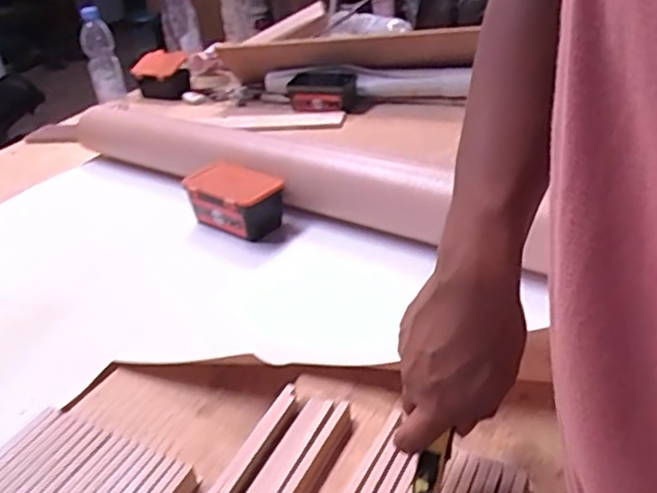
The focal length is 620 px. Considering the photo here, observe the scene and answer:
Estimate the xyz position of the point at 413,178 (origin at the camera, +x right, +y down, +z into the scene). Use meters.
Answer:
(0.104, -0.084, 0.769)

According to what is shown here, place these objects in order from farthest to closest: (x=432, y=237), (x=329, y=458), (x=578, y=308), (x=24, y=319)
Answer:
(x=432, y=237) > (x=24, y=319) > (x=329, y=458) > (x=578, y=308)

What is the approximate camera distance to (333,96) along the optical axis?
129.7cm

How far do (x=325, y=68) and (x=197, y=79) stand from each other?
36.4 cm

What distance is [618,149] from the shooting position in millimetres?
235

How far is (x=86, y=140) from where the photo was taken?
1274 mm

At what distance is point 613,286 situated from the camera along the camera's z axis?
24.5 cm

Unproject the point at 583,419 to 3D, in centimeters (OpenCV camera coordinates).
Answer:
(10.4, 7.1, 26.1)

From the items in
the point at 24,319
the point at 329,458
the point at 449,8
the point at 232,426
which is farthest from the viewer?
the point at 449,8

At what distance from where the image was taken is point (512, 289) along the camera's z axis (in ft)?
1.28

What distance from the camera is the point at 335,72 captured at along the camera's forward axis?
133.7cm

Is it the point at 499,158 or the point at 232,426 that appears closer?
the point at 499,158

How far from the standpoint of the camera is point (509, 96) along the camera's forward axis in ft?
1.31

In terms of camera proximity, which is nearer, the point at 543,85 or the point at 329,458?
the point at 543,85

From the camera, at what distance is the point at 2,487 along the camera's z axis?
50.0 centimetres

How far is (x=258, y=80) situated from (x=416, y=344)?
3.832ft

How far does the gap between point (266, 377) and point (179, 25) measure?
125.3 centimetres

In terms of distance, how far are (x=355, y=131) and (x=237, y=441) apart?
0.81m

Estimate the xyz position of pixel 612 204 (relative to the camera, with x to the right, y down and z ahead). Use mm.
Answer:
(106, -16, 239)

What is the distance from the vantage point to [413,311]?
1.462ft

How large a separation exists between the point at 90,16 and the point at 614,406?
1429 mm

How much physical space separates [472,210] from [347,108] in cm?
93.4

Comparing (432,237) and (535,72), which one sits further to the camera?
(432,237)
